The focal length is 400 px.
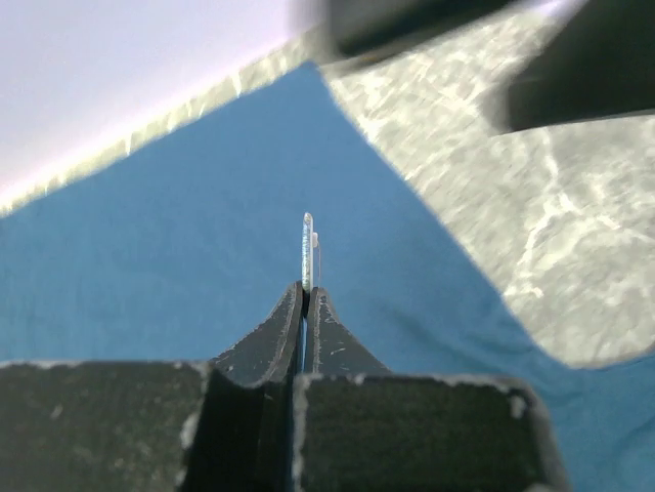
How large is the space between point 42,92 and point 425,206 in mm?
414

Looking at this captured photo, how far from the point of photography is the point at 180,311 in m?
0.354

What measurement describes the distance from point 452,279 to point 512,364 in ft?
0.253

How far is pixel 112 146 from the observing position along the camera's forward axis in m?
0.477

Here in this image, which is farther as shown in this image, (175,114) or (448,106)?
(175,114)

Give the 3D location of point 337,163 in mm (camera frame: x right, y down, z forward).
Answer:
(11, -86, 406)

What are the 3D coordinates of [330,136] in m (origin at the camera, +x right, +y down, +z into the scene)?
(0.004, -0.118, 0.425)

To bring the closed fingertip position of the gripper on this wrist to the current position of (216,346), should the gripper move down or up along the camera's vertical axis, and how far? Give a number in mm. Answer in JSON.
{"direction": "down", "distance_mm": 64}

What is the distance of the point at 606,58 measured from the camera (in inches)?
3.84

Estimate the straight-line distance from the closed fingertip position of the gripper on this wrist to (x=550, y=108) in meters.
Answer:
0.096

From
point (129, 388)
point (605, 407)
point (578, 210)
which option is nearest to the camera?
point (129, 388)

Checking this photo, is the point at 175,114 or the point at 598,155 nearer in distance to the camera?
the point at 598,155

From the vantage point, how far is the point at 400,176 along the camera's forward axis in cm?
38.6

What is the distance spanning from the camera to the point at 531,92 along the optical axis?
110mm

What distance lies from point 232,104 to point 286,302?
41.2 cm

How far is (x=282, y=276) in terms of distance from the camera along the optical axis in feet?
1.160

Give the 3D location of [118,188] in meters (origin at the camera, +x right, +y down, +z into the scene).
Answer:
(-0.230, -0.067, 0.441)

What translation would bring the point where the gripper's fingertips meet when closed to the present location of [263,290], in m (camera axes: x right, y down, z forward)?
(-0.049, 0.019, 0.200)

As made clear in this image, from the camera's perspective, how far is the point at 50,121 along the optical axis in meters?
0.444

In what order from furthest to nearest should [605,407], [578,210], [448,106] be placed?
[448,106]
[578,210]
[605,407]

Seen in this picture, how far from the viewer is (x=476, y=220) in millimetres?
352

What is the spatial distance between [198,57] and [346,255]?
321mm

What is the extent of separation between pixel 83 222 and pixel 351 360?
43.4 cm

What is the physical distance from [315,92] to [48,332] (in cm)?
36.8

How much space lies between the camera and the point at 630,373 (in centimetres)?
26.8

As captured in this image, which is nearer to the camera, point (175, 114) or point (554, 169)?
point (554, 169)

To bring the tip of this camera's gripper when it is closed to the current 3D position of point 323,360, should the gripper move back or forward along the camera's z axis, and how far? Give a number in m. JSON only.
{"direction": "back", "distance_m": 0.067}
